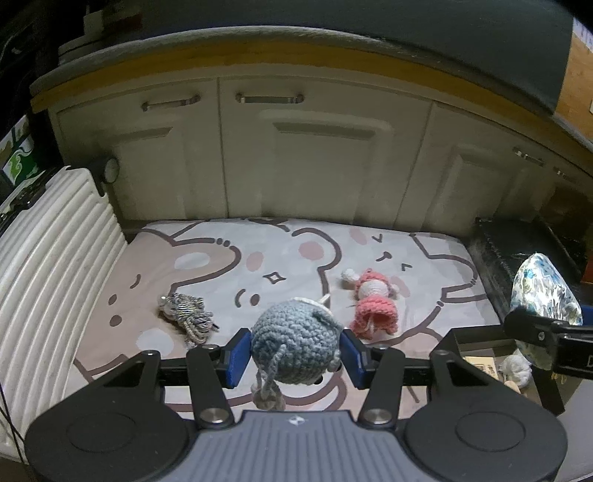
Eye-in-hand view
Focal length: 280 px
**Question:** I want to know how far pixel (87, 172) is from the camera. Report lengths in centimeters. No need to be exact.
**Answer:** 35

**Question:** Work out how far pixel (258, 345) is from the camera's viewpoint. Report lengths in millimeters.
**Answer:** 122

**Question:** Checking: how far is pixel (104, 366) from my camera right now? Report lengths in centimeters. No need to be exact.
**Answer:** 30

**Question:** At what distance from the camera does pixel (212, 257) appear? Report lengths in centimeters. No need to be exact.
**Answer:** 47

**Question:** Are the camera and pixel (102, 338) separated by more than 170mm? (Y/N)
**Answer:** Y

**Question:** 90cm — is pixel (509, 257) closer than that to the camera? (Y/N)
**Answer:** Y

